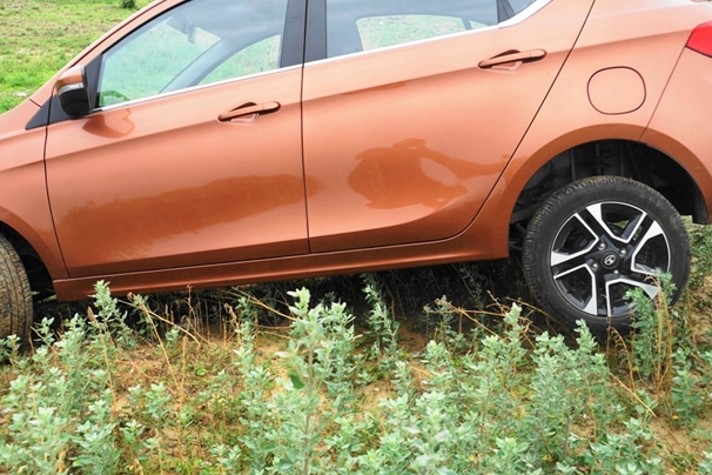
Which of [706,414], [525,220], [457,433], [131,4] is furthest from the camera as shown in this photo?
[131,4]

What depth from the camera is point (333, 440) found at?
2.52 meters

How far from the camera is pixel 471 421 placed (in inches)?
105

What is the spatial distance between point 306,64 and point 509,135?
101cm

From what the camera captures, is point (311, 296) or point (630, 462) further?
point (311, 296)

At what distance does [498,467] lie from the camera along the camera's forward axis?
2412mm

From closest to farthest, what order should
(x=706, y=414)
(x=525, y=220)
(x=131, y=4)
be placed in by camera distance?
(x=706, y=414), (x=525, y=220), (x=131, y=4)

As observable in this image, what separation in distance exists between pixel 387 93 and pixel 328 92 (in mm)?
273

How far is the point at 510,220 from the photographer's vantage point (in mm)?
3672

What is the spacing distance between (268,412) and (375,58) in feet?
5.61

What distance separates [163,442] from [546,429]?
4.77 ft

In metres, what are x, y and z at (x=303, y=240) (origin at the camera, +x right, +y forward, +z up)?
(-0.25, 3.60, -0.01)

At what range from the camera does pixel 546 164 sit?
12.1 feet

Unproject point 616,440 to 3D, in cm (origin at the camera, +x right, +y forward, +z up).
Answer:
(87, 264, -68)

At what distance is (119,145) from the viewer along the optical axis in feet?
11.9

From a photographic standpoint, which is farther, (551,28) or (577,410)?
(551,28)

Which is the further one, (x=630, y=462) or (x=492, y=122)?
(x=492, y=122)

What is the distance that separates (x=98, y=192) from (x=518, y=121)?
2.03 m

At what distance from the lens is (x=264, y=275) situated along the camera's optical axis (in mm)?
3689

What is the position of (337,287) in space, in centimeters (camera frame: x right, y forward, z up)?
(-11, 460, -30)

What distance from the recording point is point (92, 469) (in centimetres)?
261

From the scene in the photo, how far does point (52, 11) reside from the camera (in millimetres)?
16542

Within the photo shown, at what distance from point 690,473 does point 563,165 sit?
1.47 metres
